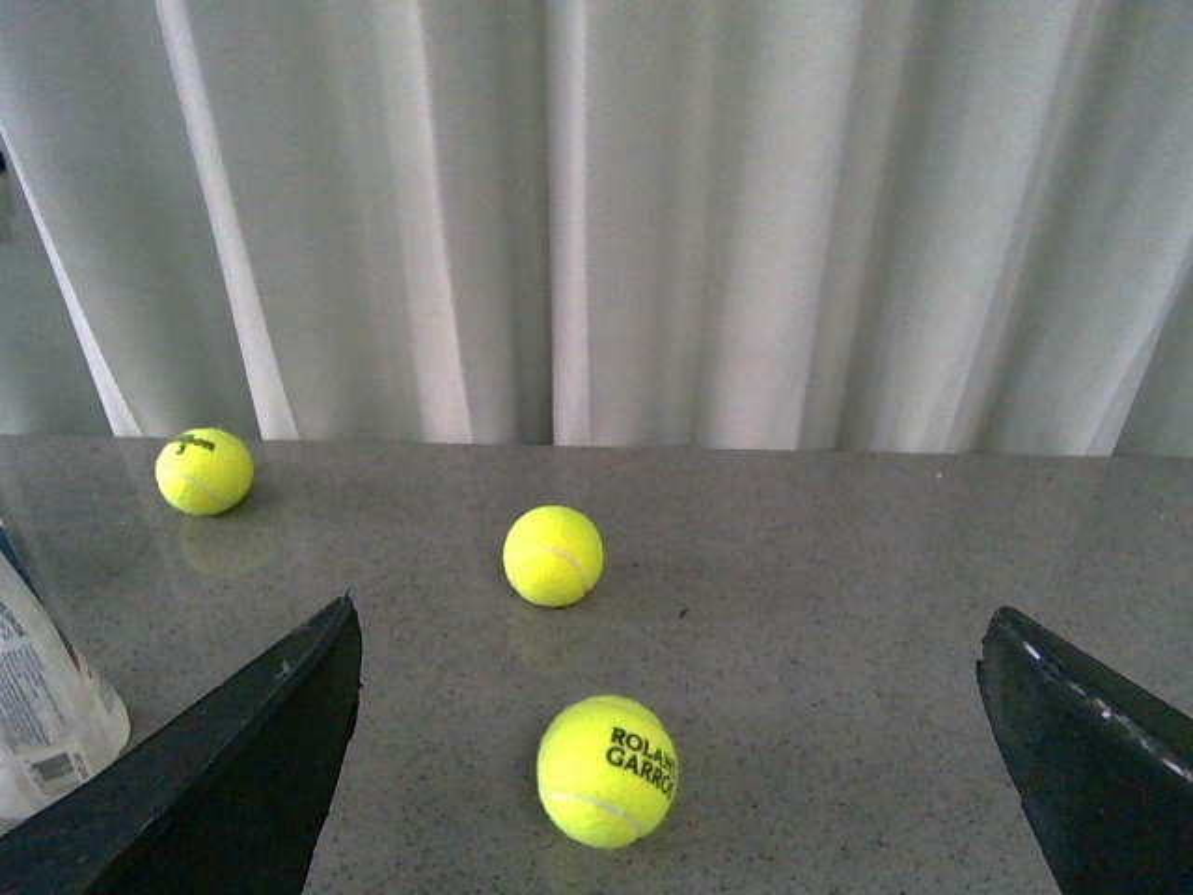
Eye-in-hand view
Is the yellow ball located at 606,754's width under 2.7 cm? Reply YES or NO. NO
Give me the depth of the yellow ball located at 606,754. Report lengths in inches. The yellow ball located at 606,754 sits about 13.1 in away.
